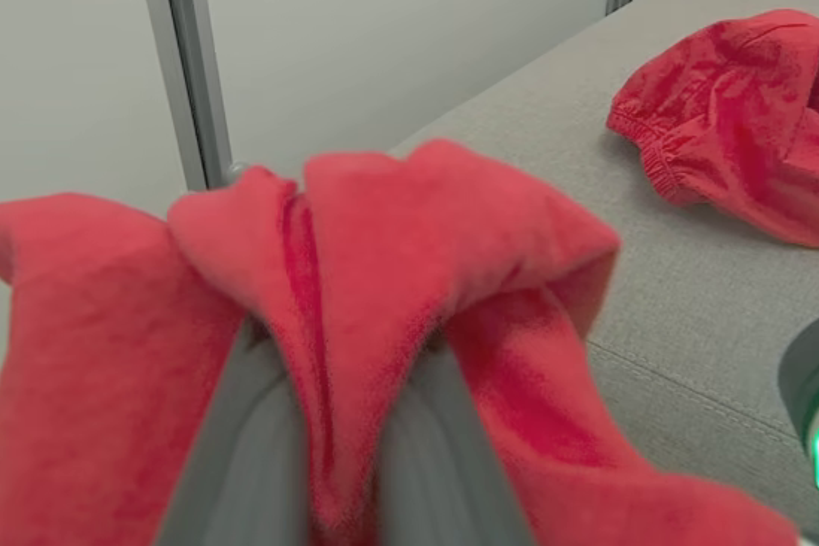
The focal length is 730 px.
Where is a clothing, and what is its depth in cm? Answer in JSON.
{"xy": [746, 108], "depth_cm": 47.2}
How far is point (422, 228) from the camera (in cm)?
8.8
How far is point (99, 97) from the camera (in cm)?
70.1
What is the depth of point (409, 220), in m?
0.089
